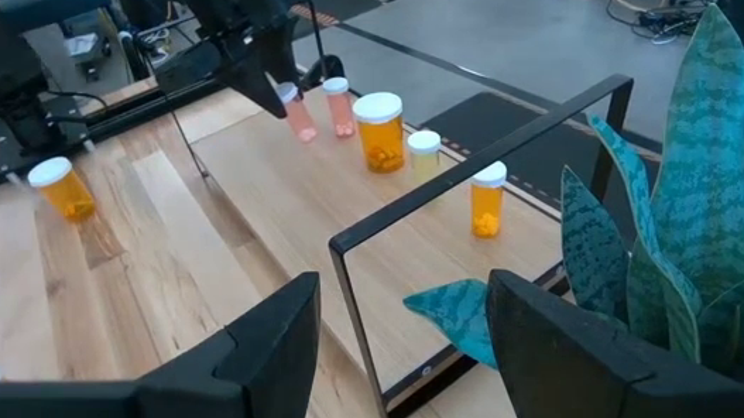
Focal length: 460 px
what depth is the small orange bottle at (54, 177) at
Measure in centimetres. 50.8 cm.
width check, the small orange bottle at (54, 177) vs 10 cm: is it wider No.
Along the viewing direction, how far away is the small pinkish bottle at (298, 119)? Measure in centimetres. 47.9 cm.
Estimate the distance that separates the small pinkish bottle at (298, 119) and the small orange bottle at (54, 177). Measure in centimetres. 28.6 cm.
